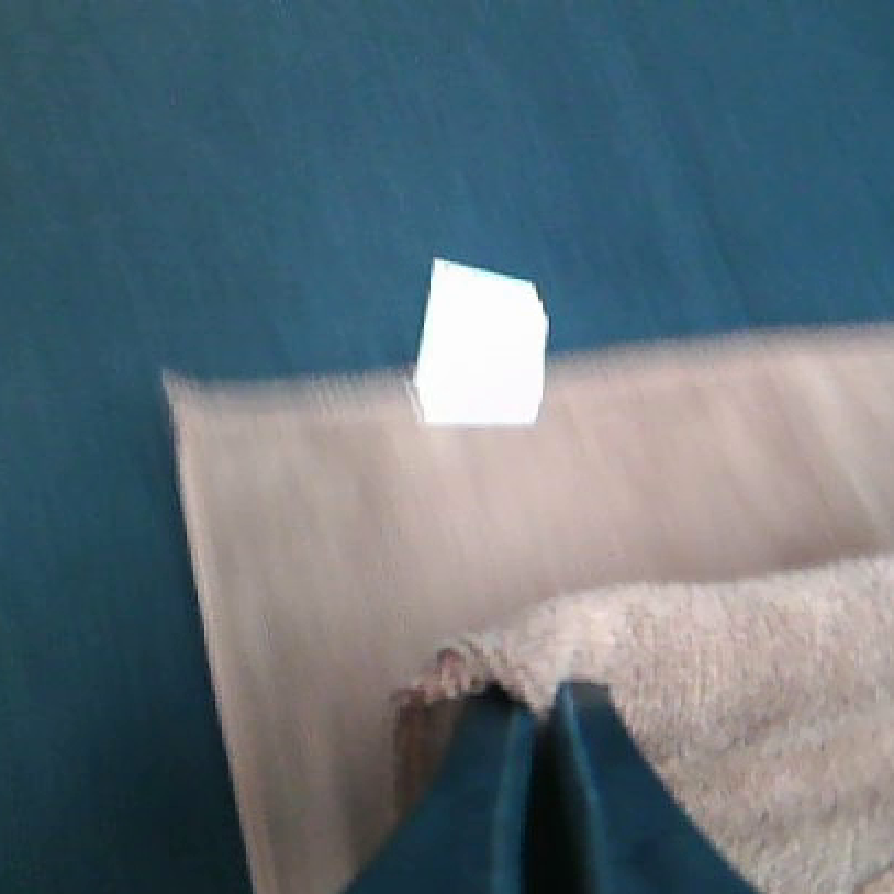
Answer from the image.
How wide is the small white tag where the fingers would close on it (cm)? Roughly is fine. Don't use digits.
three centimetres
